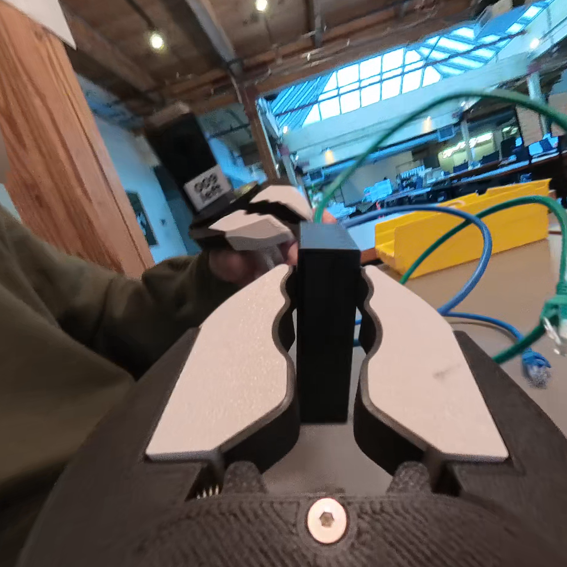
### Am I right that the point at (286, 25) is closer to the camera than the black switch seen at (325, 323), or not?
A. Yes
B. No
B

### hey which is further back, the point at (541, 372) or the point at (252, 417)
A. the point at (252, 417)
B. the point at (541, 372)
B

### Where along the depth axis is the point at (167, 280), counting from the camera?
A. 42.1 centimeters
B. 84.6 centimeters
A

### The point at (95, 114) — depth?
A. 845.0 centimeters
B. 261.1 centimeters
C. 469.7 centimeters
C

